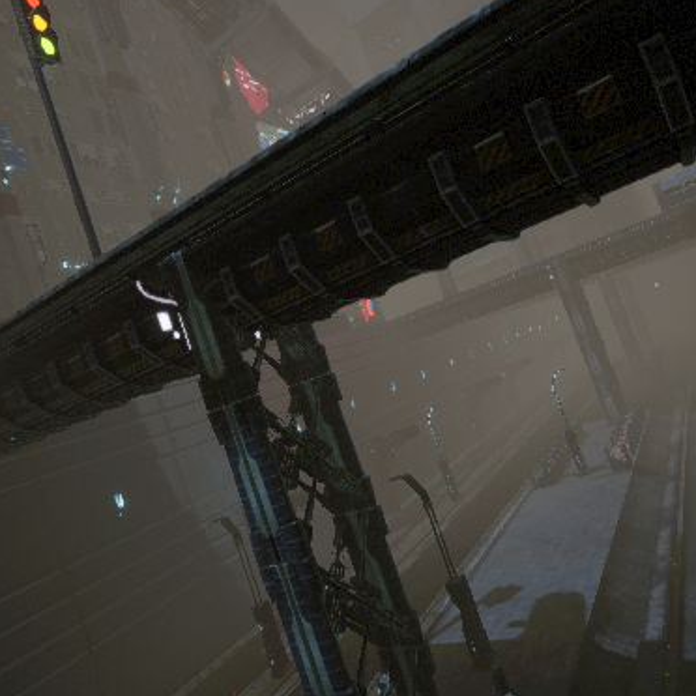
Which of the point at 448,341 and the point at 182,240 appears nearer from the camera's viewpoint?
the point at 182,240

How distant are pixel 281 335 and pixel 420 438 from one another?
32.4 m

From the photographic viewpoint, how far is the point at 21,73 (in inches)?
1541

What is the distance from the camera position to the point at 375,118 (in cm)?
842

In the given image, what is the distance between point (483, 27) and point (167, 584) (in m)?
22.5

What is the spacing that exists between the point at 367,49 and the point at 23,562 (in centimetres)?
7343

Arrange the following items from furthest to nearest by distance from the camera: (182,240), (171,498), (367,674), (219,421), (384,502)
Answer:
(384,502), (171,498), (367,674), (219,421), (182,240)

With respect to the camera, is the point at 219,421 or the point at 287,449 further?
the point at 287,449

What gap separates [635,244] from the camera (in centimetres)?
3827

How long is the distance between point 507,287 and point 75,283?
118ft

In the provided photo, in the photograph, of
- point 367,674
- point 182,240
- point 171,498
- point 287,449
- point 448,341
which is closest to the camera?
point 182,240

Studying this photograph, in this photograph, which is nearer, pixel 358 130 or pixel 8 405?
pixel 358 130

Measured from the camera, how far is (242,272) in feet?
32.5

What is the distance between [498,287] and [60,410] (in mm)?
34273

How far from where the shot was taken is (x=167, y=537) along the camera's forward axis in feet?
78.5

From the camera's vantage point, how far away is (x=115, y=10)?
37267mm

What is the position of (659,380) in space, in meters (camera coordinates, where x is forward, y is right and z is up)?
(51.89, 26.78, -2.73)

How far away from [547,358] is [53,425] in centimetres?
7208

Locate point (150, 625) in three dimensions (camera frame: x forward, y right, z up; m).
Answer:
(22.17, -7.29, -10.22)

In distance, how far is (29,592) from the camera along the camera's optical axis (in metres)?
19.1

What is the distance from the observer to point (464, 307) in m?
44.4

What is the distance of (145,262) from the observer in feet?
36.9

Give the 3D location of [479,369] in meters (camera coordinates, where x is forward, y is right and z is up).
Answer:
(59.17, 12.98, -2.02)
